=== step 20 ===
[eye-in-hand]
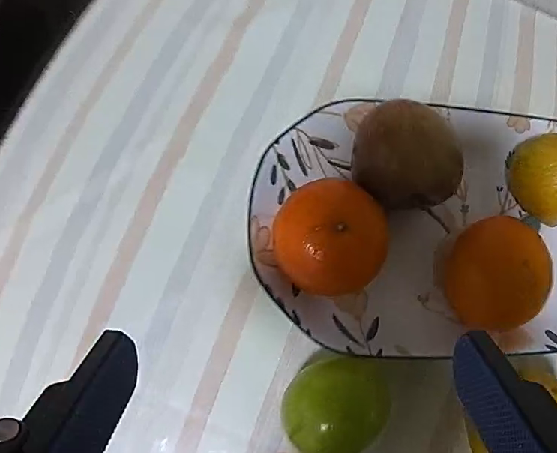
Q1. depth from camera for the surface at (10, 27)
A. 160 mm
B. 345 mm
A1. B

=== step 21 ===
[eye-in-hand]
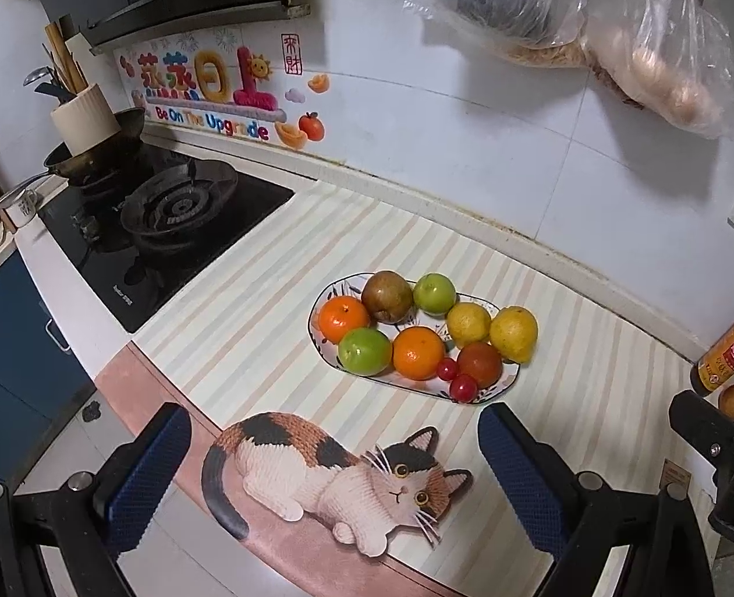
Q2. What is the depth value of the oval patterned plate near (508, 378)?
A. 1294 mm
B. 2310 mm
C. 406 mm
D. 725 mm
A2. C

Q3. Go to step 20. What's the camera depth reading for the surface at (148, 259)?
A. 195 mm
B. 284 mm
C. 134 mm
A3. B

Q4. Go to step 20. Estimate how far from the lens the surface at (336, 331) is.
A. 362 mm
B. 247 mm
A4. B

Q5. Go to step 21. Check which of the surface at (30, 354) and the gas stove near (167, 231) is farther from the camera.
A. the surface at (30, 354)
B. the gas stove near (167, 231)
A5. A

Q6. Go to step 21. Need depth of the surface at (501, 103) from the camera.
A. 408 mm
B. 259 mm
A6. A

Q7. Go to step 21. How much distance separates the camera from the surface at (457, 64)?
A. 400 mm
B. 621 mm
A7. A

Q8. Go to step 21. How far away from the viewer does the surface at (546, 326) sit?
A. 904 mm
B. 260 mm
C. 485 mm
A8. C

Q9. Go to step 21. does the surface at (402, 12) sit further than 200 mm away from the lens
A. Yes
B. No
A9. A

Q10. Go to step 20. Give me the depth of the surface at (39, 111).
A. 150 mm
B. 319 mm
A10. B

